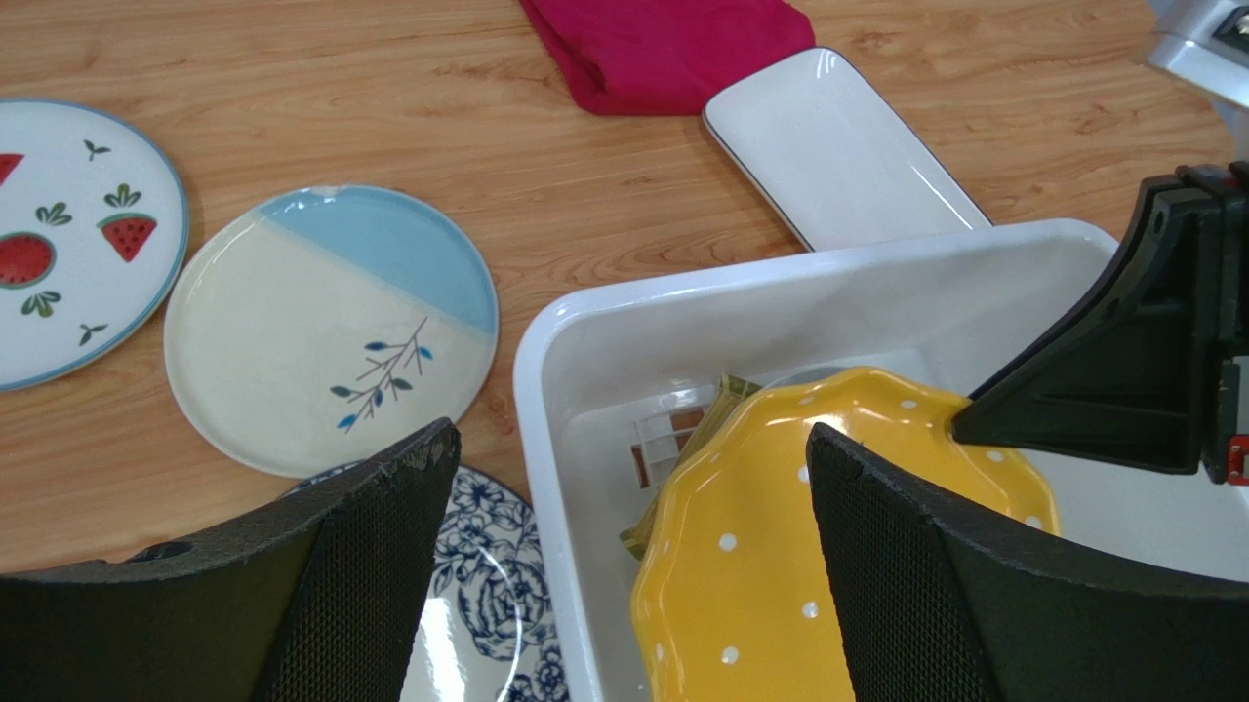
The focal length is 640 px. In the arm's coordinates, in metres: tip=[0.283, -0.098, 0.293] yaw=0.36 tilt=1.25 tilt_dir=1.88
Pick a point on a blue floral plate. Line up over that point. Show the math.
Blue floral plate: pixel (488, 659)
Spot straight below the gripper: (568, 537)
Error right in the image ~ -0.044 m
Error up in the image ~ -0.070 m
Image right, in the arm's axes = (cos(yaw), sin(yaw)) = (cos(0.36), sin(0.36)) = (0.936, 0.352)
Image up, in the arm's axes = (-sin(yaw), cos(yaw)) = (-0.352, 0.936)
Move = error right * image right + error up * image up = -0.044 * (0.936, 0.352) + (-0.070) * (-0.352, 0.936) = (-0.017, -0.081) m
Target = tip + move = (0.283, -0.098) + (-0.017, -0.081) = (0.266, -0.179) m
Length of the move = sqrt((-0.017)**2 + (-0.081)**2) = 0.083 m
Already lined up (within 0.02 m)? 0.083 >= 0.02, so no
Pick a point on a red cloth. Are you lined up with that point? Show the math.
Red cloth: pixel (652, 55)
Spot straight below the gripper: (568, 537)
Error right in the image ~ 0.045 m
Error up in the image ~ 0.358 m
Image right, in the arm's axes = (cos(yaw), sin(yaw)) = (cos(0.36), sin(0.36)) = (0.936, 0.352)
Image up, in the arm's axes = (-sin(yaw), cos(yaw)) = (-0.352, 0.936)
Move = error right * image right + error up * image up = 0.045 * (0.936, 0.352) + 0.358 * (-0.352, 0.936) = (-0.084, 0.351) m
Target = tip + move = (0.283, -0.098) + (-0.084, 0.351) = (0.199, 0.253) m
Length of the move = sqrt((-0.084)**2 + 0.351**2) = 0.361 m
Lined up (within 0.02 m)? 0.361 >= 0.02, so no
